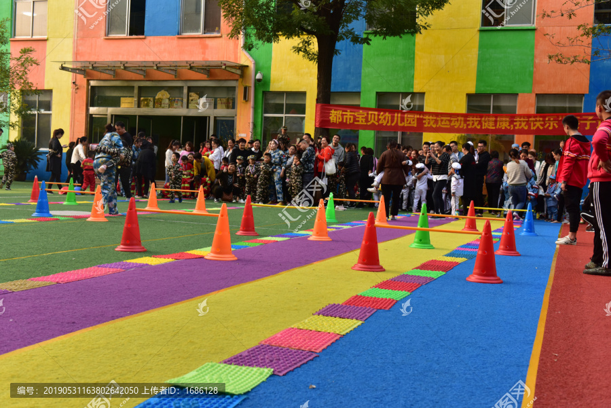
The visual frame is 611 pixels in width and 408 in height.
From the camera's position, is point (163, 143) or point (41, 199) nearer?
point (41, 199)

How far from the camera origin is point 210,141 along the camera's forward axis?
858 inches

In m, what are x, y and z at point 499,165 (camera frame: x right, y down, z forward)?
(5.44, -1.07, 17.08)

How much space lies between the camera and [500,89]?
859 inches

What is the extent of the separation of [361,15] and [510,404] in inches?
752

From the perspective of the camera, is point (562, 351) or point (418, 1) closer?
point (562, 351)

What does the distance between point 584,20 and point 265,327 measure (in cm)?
2019

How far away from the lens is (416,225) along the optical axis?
1316 centimetres

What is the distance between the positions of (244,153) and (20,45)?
14.7 metres

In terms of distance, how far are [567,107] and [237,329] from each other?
19.7 meters

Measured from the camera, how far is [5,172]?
19938mm

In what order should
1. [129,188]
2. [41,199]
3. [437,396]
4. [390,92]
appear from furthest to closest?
[390,92]
[129,188]
[41,199]
[437,396]

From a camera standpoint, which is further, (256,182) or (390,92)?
(390,92)

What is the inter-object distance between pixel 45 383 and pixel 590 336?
3798 millimetres

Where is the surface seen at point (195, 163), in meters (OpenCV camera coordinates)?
(-3.52, -1.30, 19.41)

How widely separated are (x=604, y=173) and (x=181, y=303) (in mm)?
5286

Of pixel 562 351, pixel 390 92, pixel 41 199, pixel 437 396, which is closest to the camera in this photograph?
pixel 437 396

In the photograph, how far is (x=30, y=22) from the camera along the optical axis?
2783 centimetres

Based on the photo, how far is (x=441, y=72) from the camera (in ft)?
74.0

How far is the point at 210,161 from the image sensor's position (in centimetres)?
1984

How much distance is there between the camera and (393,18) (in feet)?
65.6

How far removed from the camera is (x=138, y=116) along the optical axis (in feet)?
86.4

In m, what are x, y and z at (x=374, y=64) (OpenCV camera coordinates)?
(2.63, -5.34, 23.23)
